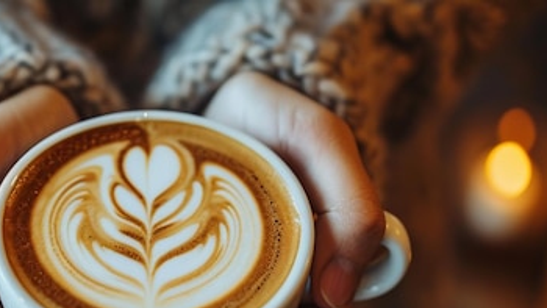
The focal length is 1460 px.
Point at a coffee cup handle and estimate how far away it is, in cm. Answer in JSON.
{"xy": [388, 261], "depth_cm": 47.3}
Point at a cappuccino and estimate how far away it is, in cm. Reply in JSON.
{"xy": [149, 230], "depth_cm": 46.5}
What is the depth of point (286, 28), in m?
0.516
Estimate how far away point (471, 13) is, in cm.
55.1
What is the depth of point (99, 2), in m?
0.582
